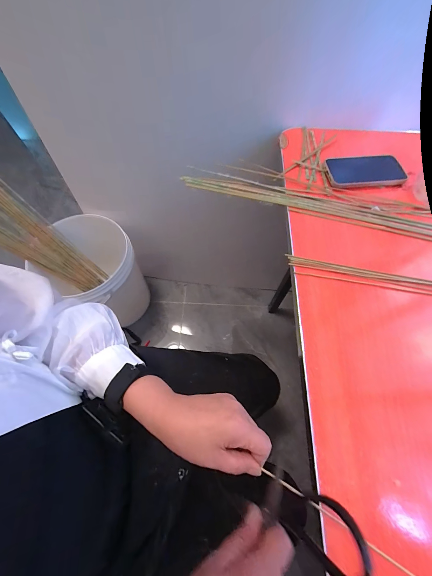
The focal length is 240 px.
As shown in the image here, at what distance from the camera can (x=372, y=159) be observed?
1.517 ft

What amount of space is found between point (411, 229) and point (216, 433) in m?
0.447

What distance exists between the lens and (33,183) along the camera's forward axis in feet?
4.544

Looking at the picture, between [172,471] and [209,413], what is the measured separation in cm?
15.0

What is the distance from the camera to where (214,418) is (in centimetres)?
25.1

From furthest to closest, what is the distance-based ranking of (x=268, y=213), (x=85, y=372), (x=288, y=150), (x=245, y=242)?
(x=245, y=242)
(x=268, y=213)
(x=288, y=150)
(x=85, y=372)

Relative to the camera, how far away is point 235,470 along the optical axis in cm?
25.2

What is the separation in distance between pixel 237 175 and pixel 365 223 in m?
0.243

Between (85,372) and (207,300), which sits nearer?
(85,372)

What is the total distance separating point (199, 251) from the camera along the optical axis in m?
1.029

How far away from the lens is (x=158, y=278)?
3.754 feet

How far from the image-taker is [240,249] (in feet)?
3.330

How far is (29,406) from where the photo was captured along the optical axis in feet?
0.674

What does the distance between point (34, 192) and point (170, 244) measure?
41.40 inches

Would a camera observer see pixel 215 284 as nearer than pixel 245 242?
No

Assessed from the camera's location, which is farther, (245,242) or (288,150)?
(245,242)

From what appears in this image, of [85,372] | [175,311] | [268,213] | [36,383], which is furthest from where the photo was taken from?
[175,311]

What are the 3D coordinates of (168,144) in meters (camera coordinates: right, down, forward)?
(-0.102, -0.310, 0.520)

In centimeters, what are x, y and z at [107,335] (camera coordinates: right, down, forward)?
(-14.3, 6.2, 31.6)

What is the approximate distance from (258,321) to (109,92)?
0.907 metres

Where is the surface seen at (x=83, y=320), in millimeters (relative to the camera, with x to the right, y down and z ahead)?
(-175, 43, 317)

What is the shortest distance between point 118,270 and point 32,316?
49.7 centimetres

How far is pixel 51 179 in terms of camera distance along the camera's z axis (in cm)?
135.0
